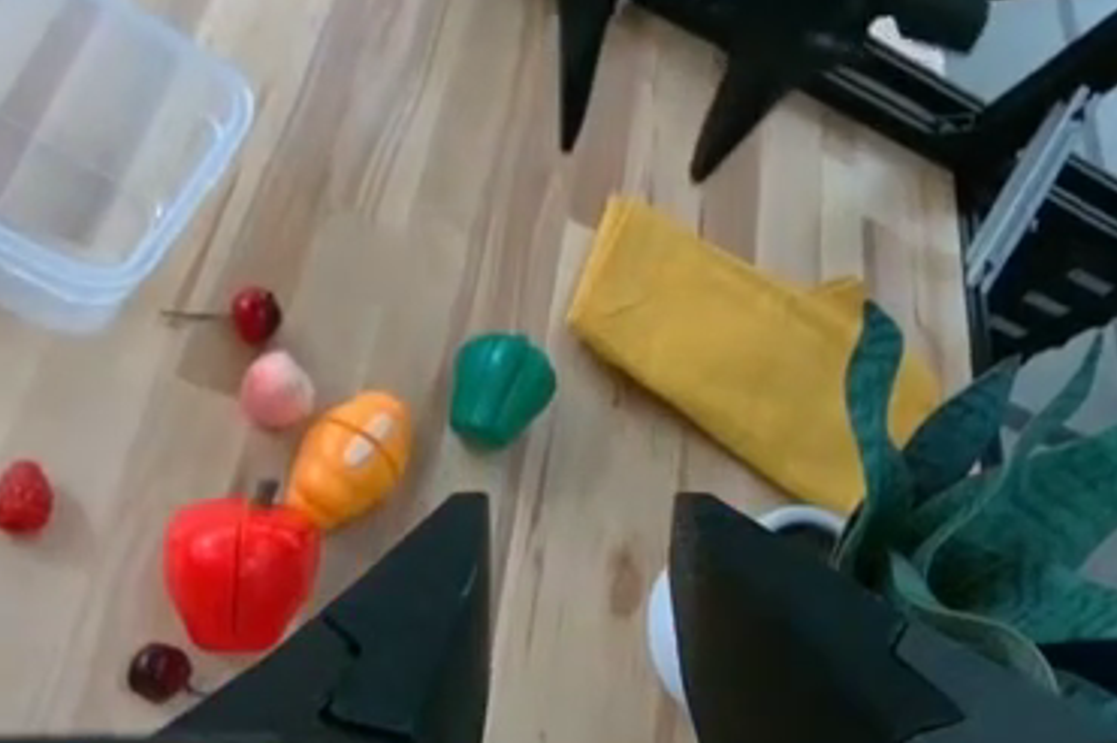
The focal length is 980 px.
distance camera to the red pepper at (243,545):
362 millimetres
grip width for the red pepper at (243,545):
55 millimetres
